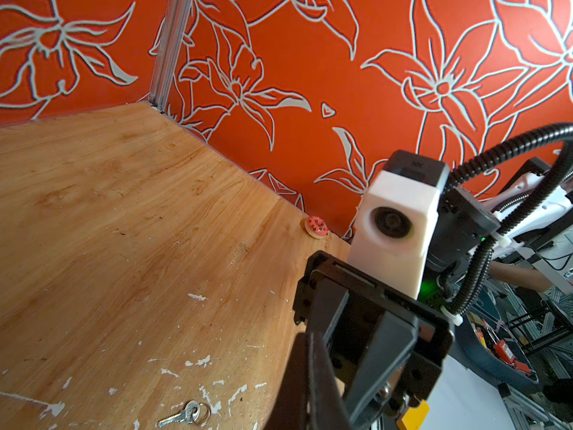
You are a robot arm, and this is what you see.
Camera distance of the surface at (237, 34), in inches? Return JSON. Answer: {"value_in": 24.3}
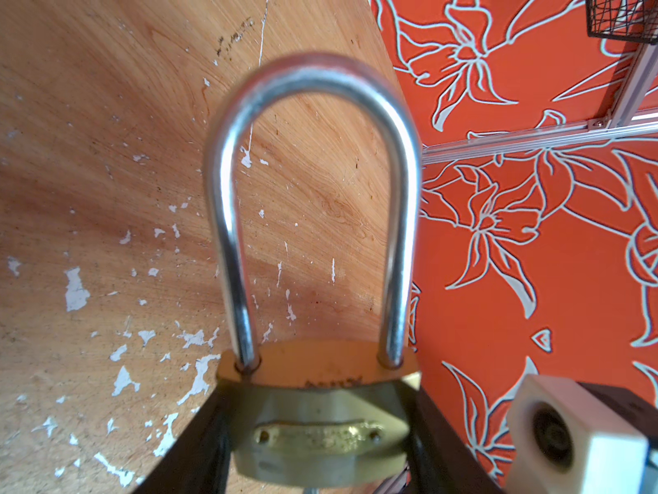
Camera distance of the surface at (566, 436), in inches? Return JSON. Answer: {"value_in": 4.3}
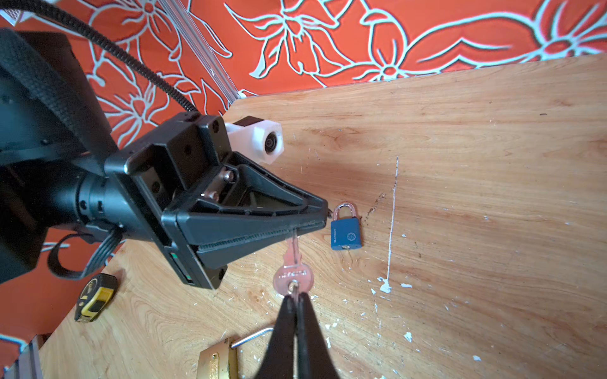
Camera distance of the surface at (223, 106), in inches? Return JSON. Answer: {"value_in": 28.8}
